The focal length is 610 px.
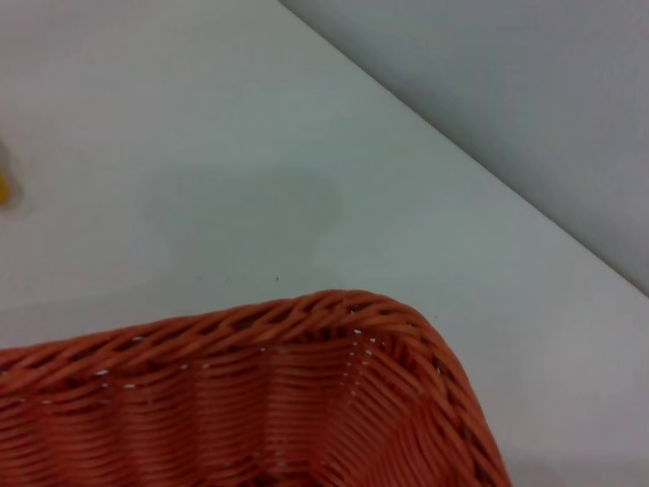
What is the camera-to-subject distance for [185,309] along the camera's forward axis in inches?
10.93

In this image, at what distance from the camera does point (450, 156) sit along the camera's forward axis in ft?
1.14
